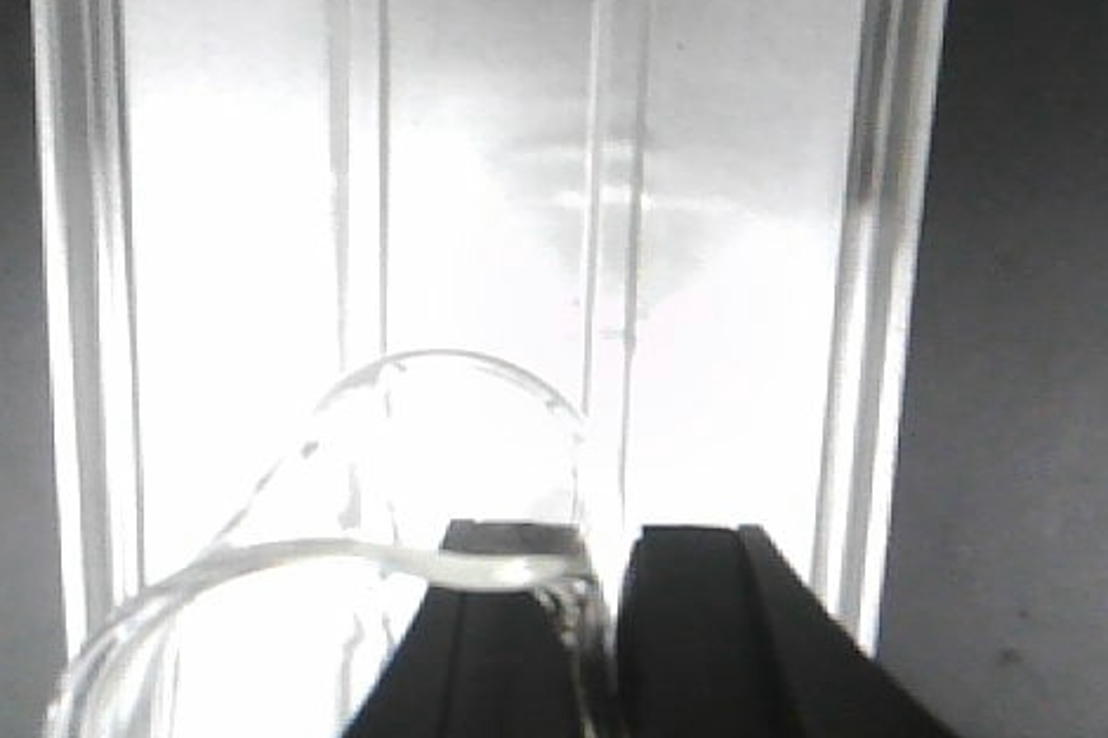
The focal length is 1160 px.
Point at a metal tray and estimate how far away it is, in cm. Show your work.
Location: (538, 71)
Edges: (45, 211), (918, 211)
Size in the image = 918 − 45 = 873 px
Physical size ≈ 15.3 cm
Distance from the camera = focal length × physical size / size in the image = 1160 × 15.3 / 873 = 20.3 cm
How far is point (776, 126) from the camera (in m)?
0.202
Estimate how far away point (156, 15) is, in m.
0.199
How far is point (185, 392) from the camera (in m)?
0.213
